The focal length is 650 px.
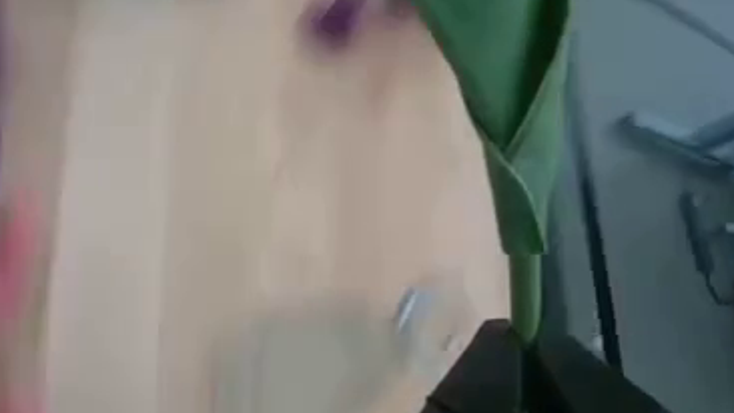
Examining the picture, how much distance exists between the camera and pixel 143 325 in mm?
318

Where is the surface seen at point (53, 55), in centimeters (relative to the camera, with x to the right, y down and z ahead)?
(-14.8, -7.2, 33.9)

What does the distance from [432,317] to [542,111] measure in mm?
312

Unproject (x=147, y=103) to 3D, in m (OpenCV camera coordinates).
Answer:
(-0.110, -0.053, 0.355)

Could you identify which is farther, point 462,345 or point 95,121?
point 462,345

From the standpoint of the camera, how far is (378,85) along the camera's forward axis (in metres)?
0.442

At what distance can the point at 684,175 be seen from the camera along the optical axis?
225.2 cm

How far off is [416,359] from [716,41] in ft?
9.767

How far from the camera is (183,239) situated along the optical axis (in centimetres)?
34.2

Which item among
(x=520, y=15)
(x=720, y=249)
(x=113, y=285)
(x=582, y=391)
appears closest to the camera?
(x=582, y=391)

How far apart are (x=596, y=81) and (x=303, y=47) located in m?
1.933

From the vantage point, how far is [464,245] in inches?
17.21

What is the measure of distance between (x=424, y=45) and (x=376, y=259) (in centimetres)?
17.5

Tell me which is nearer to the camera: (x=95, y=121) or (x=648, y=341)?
(x=95, y=121)

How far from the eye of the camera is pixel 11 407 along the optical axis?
0.283 m

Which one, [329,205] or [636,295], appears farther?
[636,295]

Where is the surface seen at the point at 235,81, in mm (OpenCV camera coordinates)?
(-72, -71, 387)

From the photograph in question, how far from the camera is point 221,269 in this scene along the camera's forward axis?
347 millimetres

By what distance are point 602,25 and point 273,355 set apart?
2.256 metres

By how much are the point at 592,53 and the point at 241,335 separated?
2.109 meters

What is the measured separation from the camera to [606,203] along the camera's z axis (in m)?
1.950

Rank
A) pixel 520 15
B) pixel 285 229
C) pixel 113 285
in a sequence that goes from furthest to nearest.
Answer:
pixel 285 229
pixel 113 285
pixel 520 15

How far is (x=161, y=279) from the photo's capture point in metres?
0.329
